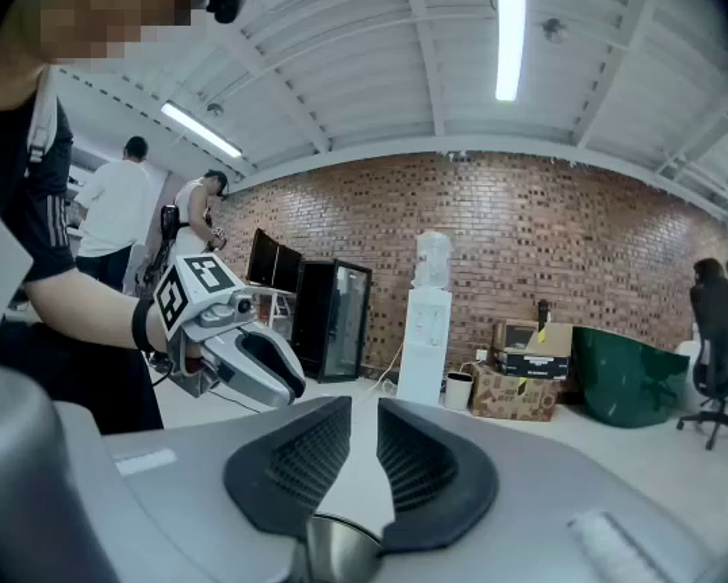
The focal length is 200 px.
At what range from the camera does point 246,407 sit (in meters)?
0.986

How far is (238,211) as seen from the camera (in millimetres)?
2865

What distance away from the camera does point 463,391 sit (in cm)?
126.6

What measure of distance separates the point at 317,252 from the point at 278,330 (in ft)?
3.102

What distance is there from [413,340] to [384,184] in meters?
1.639

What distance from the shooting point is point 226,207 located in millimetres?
3023

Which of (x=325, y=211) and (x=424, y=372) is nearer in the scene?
(x=424, y=372)

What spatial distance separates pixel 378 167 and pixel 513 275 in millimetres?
1795

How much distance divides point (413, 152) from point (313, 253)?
5.260 feet

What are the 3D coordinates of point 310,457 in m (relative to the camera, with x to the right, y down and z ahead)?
(-0.024, 0.074, 0.073)

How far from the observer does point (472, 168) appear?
5.805 ft

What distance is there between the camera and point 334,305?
1730 mm

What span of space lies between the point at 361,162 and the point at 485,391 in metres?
2.563

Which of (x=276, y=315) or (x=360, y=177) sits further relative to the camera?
(x=360, y=177)

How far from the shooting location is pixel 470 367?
1.565 m

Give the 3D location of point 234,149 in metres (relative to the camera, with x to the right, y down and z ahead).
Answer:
(-1.678, -1.865, 2.104)

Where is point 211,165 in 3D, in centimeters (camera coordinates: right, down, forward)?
(-243.7, -204.1, 254.6)

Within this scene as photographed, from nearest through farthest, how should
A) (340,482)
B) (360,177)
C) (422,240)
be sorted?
(340,482), (422,240), (360,177)

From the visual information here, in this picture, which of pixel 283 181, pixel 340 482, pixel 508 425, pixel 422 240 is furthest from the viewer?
pixel 283 181

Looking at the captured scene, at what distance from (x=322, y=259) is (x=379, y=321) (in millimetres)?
922

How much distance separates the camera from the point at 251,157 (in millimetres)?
2530

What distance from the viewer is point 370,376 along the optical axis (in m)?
1.839

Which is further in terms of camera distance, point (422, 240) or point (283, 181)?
point (283, 181)
